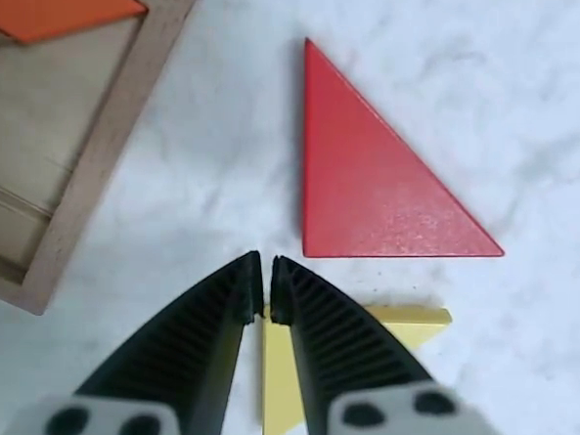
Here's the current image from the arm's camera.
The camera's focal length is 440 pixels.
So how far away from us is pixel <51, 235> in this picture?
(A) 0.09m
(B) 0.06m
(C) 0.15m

(C) 0.15m

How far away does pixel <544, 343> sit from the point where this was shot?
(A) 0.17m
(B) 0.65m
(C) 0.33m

(A) 0.17m

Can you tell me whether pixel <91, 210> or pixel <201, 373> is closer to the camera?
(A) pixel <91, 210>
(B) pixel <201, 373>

(B) pixel <201, 373>

